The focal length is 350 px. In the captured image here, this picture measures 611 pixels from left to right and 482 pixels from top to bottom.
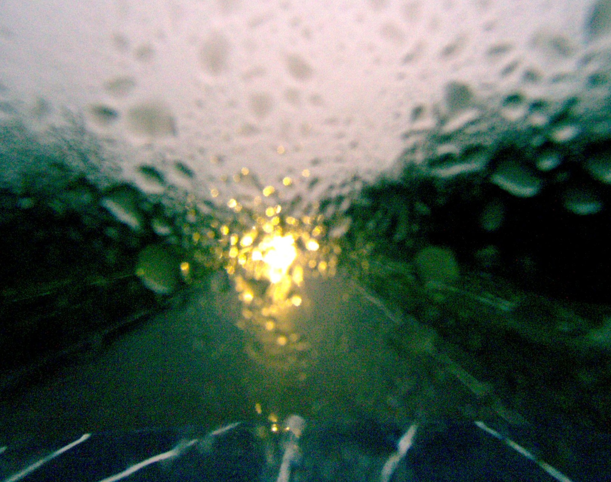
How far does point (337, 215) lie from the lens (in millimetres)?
55150

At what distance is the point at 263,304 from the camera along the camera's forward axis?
8929mm

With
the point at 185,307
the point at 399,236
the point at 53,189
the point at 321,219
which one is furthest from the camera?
the point at 321,219

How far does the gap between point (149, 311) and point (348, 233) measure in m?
40.3

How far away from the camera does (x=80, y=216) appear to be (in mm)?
22076

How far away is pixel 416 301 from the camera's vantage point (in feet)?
29.6

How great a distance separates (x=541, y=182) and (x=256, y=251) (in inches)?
1110

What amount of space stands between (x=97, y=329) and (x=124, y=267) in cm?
1815

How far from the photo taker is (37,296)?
810cm

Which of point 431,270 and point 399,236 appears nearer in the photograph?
point 431,270

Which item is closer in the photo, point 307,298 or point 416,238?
point 307,298

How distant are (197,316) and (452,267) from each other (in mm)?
14585

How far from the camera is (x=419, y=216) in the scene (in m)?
26.7

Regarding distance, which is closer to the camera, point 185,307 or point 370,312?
point 370,312

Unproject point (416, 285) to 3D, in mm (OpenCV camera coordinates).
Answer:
(3778, 1516, 12168)

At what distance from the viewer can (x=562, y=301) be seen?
10234 millimetres

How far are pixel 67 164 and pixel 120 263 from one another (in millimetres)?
7171

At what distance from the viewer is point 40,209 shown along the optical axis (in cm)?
2333

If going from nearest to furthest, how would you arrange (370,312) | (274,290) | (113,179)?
(370,312) → (274,290) → (113,179)

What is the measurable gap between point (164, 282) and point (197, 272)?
12.8 ft

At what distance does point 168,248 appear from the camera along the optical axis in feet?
105

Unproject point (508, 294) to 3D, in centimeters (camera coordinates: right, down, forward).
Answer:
(566, 150, 996)

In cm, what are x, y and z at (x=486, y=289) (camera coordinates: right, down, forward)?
(590, 157, 1166)
